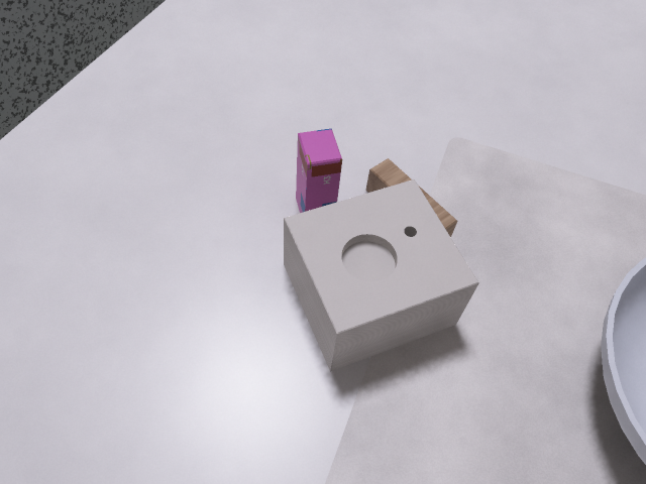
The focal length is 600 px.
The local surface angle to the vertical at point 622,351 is 51°.
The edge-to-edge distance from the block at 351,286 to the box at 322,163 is 1.7 cm.
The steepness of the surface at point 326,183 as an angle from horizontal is 90°.
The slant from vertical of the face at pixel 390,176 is 89°.
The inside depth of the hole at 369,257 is 0.7 cm.
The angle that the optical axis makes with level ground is 56°.
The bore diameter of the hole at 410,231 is 0.7 cm.
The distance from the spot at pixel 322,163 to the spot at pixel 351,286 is 7.1 cm.
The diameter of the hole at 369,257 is 2.8 cm.
